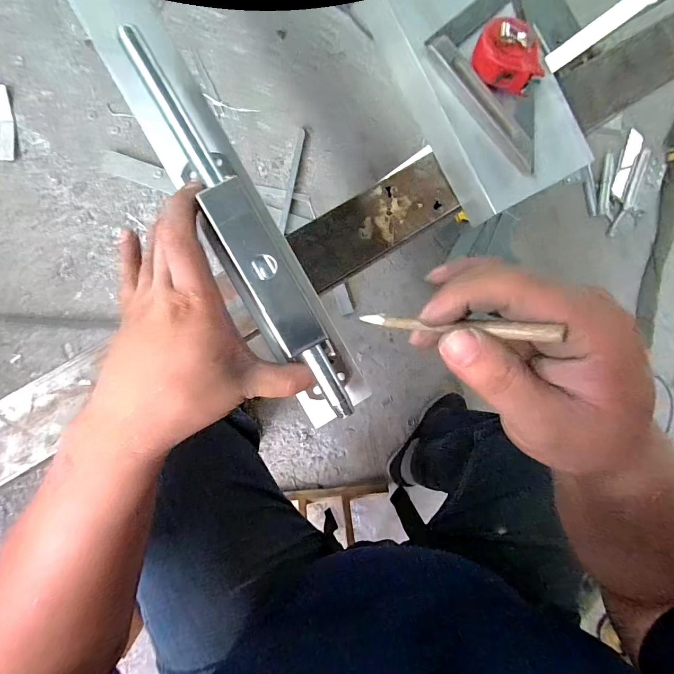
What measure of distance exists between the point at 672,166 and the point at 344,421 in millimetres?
1146

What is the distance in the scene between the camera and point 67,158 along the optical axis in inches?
30.71

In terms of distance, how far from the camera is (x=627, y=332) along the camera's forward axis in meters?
0.134

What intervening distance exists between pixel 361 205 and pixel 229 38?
2.376 ft

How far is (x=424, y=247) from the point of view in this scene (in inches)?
32.80

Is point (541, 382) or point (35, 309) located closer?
point (541, 382)

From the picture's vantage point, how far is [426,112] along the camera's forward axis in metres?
0.400

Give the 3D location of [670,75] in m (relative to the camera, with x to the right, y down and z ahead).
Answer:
(0.491, -0.386, 0.492)

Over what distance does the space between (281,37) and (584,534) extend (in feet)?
3.555

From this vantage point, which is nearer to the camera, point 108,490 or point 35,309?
point 108,490

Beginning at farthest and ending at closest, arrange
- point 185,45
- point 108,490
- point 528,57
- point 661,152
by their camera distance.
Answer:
point 661,152 → point 185,45 → point 528,57 → point 108,490

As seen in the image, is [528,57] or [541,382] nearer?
[541,382]

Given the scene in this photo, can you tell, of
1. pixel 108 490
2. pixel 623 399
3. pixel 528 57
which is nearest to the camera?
pixel 623 399

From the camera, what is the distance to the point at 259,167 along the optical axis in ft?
2.652

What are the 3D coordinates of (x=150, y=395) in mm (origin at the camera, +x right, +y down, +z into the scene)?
(-104, 33, 191)

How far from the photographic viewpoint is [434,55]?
36.1 centimetres

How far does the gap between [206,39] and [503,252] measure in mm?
907

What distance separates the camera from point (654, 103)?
2.889ft

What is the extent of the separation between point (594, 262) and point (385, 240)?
2.817 feet

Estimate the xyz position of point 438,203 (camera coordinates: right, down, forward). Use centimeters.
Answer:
(12.9, -16.9, 42.6)

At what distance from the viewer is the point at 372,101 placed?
842 mm

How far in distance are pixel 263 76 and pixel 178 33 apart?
0.199 m

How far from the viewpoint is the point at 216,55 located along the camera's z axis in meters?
0.795
